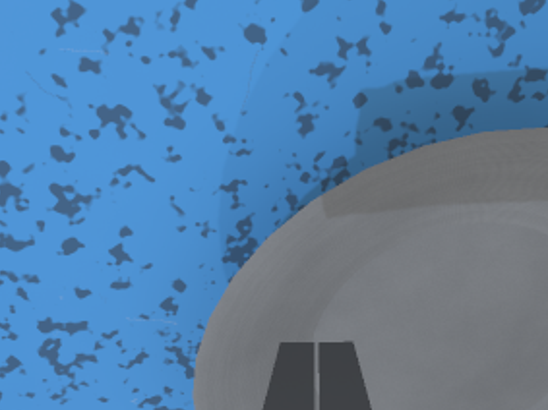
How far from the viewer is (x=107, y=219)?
0.640 ft

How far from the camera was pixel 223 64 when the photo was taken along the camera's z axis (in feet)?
0.576

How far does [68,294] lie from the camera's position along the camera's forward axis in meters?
0.207

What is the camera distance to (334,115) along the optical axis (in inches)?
7.29

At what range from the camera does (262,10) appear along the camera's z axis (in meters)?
0.170

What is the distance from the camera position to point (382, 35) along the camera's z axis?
0.175m

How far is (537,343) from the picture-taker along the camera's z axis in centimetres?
23.1

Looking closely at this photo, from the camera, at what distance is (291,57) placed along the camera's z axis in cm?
17.6
